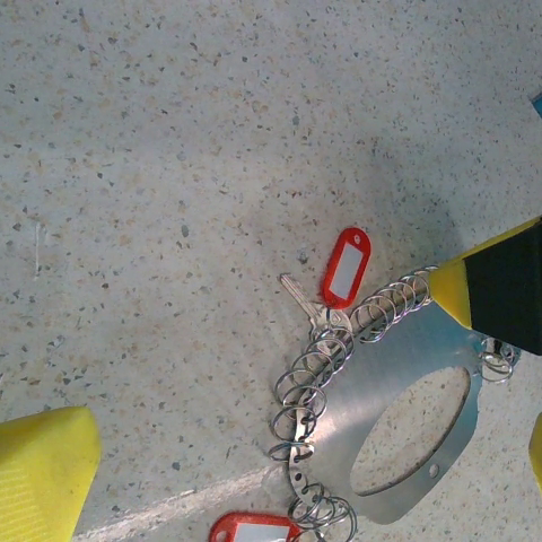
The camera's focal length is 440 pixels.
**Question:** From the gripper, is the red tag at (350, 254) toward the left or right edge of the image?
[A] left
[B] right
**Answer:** B

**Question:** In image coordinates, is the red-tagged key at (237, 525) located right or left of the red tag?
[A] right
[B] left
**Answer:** B

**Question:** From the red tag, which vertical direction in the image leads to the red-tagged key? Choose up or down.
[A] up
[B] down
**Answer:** B

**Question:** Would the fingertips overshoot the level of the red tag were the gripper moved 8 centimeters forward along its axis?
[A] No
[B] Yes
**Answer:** A

